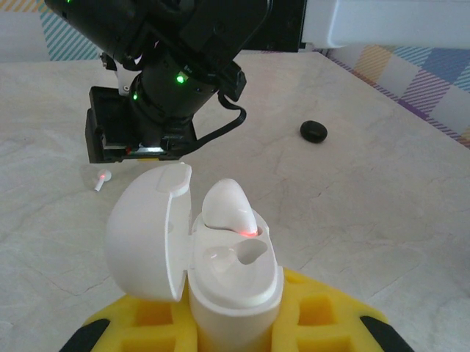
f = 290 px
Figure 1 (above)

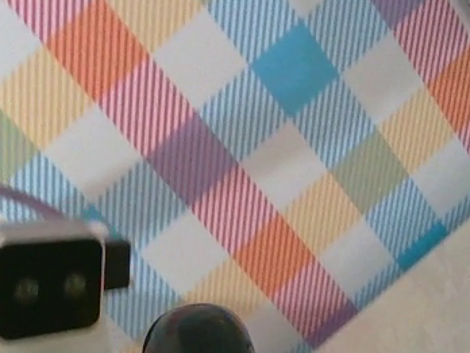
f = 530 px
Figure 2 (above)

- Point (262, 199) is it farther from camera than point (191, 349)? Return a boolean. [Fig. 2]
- true
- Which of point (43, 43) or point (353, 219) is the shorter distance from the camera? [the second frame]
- point (43, 43)
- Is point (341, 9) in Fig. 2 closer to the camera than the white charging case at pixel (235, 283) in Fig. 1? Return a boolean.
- false
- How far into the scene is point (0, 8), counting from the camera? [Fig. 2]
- 23.6 inches
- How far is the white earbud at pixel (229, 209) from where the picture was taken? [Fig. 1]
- 3.0 inches
